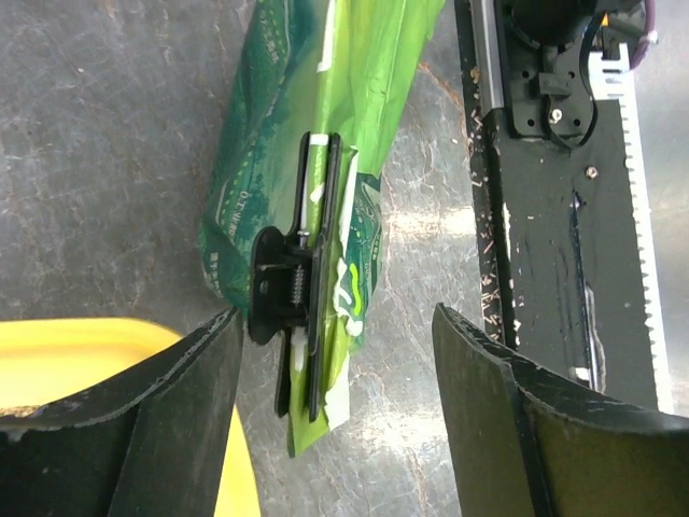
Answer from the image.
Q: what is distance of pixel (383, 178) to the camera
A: Depth: 355 millimeters.
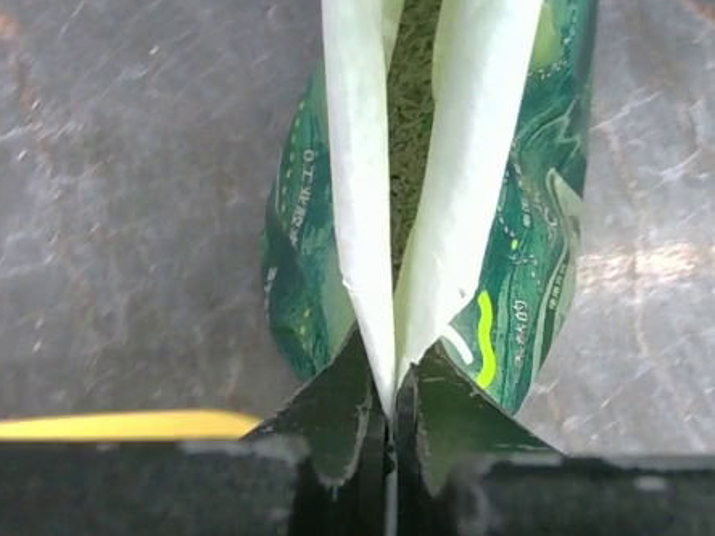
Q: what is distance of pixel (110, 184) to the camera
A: Depth: 338 millimeters.
